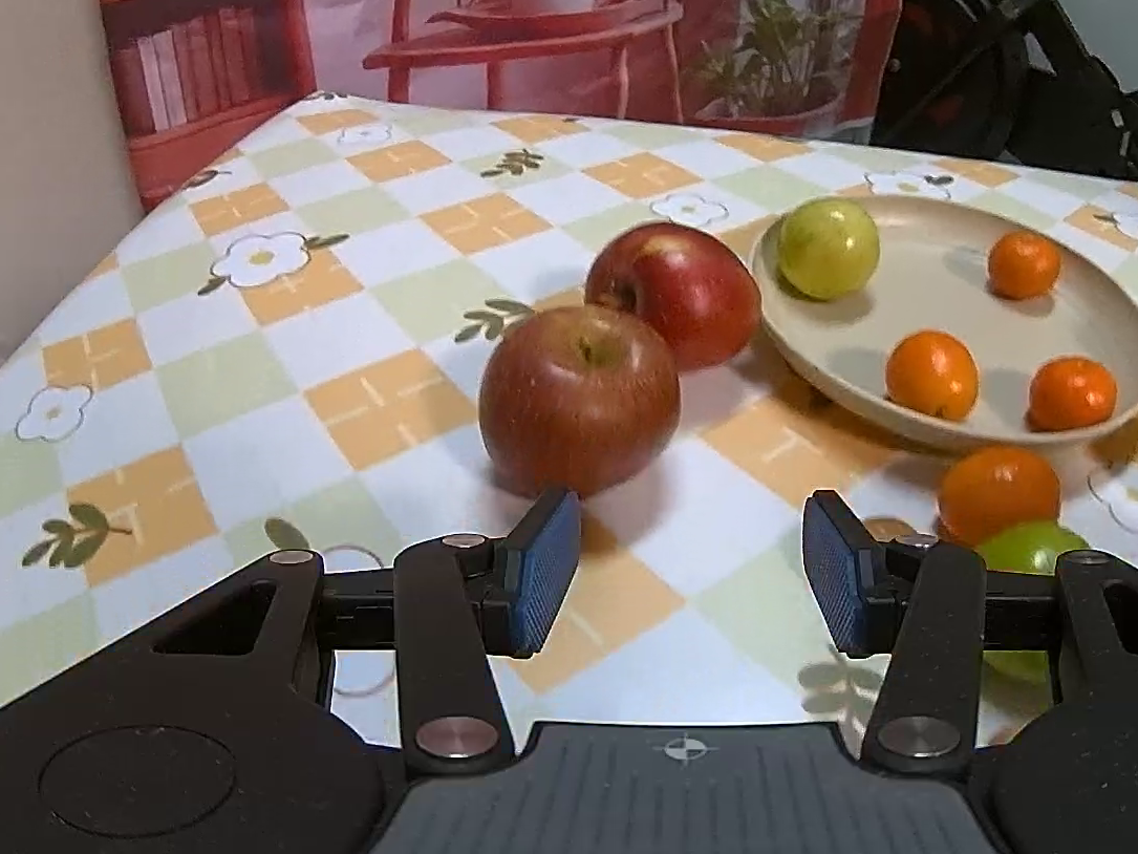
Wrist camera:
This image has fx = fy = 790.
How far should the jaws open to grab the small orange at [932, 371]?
36 mm

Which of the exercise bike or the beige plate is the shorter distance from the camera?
The beige plate

